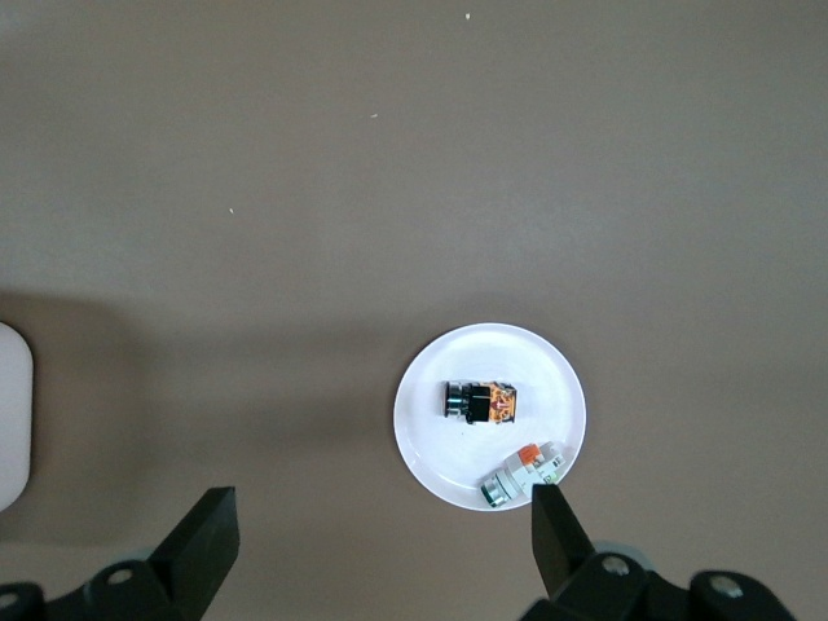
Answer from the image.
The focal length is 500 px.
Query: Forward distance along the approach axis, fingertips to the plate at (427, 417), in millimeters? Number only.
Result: 325
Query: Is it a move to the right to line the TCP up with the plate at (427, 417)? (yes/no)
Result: Yes
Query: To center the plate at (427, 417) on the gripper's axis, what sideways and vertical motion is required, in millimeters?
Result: right by 24 and down by 82
